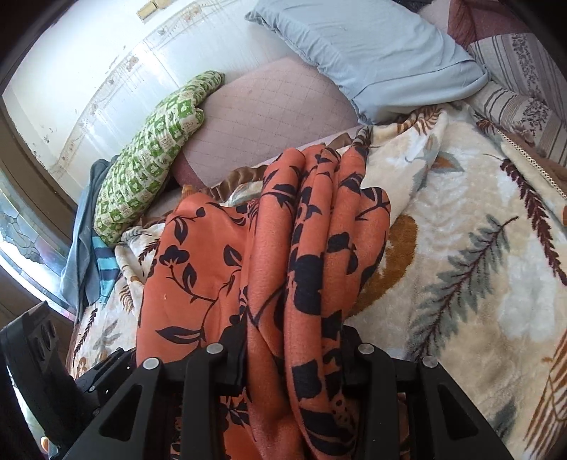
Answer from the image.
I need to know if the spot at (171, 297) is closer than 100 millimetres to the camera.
No.
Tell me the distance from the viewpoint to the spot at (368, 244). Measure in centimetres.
10.3
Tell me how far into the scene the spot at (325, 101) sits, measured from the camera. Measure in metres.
0.407
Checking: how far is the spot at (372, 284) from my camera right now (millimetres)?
213
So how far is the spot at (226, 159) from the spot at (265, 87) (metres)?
0.212
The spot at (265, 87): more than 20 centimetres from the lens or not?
Yes.
